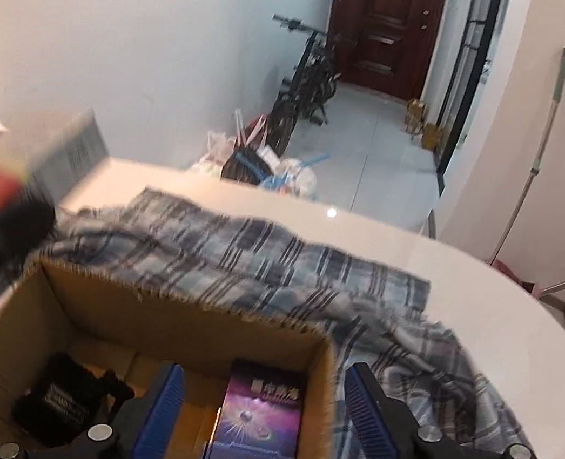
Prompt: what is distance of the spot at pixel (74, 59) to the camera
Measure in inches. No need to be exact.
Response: The camera is 28 in from the spot at pixel (74, 59).

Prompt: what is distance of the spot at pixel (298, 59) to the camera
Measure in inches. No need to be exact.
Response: The camera is 107 in from the spot at pixel (298, 59).

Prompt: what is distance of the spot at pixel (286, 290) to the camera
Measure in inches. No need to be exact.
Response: The camera is 12 in from the spot at pixel (286, 290).

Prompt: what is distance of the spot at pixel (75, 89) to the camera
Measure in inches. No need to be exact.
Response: The camera is 30 in from the spot at pixel (75, 89).

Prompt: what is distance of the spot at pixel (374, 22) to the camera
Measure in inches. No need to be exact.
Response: The camera is 124 in from the spot at pixel (374, 22).

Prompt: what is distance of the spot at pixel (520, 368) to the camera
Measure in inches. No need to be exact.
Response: The camera is 11 in from the spot at pixel (520, 368).

